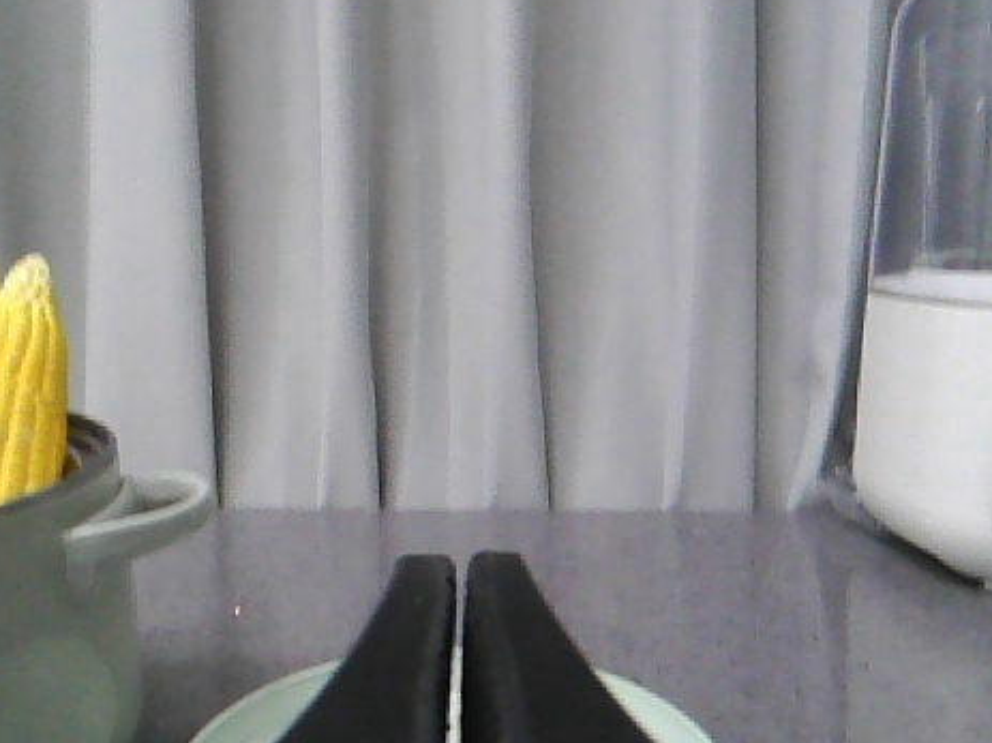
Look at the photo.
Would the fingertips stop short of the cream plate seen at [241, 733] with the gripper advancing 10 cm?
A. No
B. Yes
B
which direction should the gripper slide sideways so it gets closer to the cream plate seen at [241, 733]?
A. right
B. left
B
